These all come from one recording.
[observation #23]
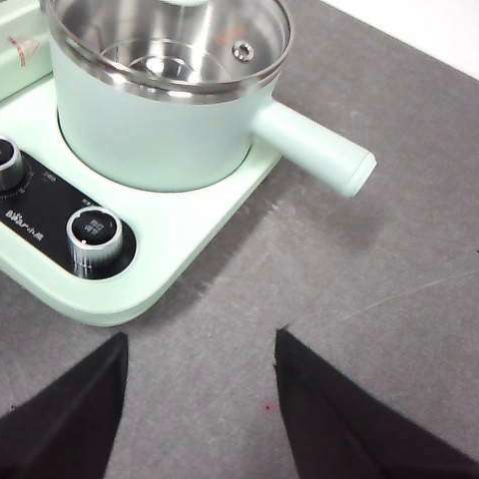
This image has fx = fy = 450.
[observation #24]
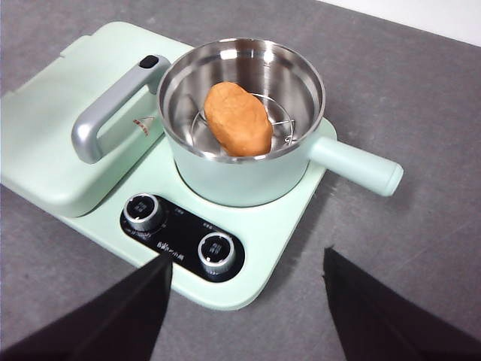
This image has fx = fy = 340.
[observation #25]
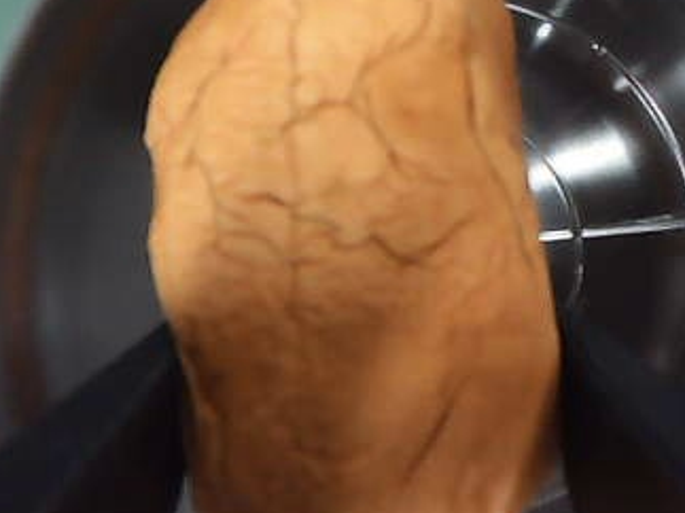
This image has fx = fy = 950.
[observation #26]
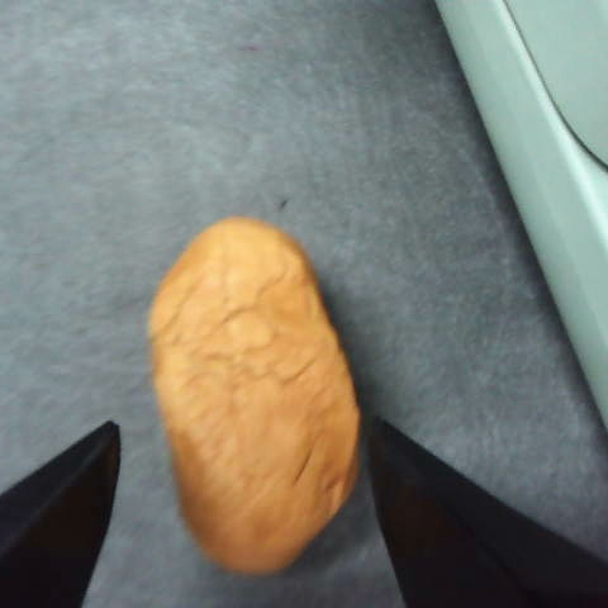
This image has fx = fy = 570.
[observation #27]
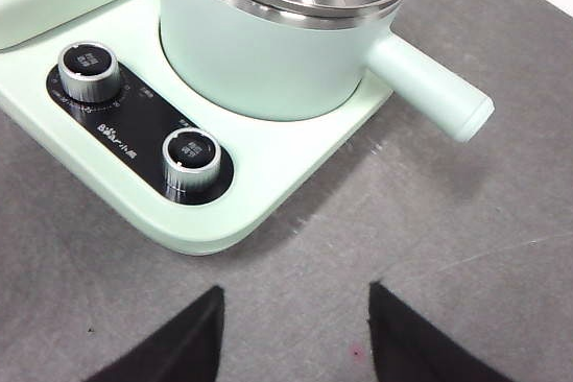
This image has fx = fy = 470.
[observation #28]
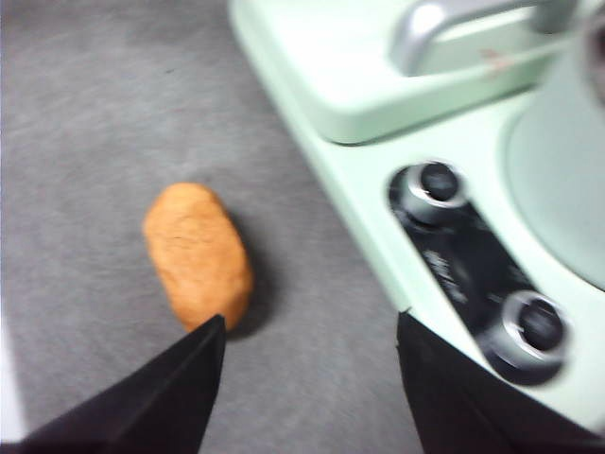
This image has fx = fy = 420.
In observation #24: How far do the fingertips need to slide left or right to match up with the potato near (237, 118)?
Left by 1 cm.
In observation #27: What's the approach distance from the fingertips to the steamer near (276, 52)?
17 cm.
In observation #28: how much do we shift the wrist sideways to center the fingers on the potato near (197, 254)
Left by 6 cm.
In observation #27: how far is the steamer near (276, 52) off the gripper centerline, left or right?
Left by 1 cm.
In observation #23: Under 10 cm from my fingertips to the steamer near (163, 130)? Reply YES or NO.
NO.
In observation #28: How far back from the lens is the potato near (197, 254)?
24 cm.
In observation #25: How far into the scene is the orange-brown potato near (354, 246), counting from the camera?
11 cm.
